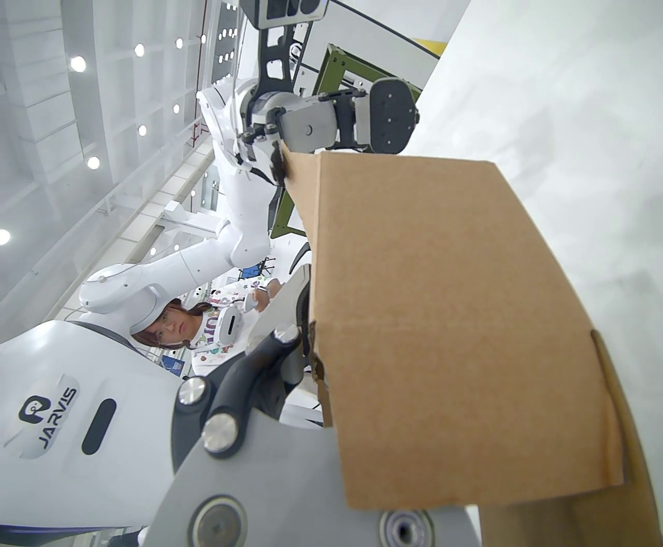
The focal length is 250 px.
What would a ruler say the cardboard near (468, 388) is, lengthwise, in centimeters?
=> approximately 11.0 centimeters
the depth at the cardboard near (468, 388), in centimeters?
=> approximately 5.4 centimeters
